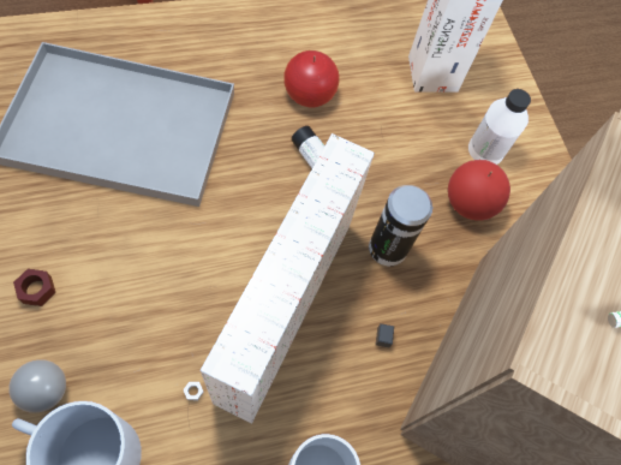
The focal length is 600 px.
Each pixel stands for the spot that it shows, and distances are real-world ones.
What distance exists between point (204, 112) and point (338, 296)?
0.332m

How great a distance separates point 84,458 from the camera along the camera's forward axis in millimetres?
662

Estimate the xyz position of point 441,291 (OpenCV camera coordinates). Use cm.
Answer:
(17.4, 7.8, 78.6)

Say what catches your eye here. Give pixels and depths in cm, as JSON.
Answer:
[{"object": "block", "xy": [384, 335], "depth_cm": 73.2}, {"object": "tray", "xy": [114, 124], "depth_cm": 84.6}]

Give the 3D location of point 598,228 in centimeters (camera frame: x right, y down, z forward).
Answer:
(22.3, -0.3, 45.4)

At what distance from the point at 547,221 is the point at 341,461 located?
358 mm

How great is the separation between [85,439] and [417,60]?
0.680 m

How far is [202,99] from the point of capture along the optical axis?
2.878 ft

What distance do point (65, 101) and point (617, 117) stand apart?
2.321 ft

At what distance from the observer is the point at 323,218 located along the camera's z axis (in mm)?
607

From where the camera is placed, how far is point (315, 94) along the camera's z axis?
0.840 meters

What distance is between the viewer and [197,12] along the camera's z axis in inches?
37.37

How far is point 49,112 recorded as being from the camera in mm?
845

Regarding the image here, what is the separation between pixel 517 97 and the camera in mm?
774

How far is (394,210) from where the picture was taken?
67.8cm
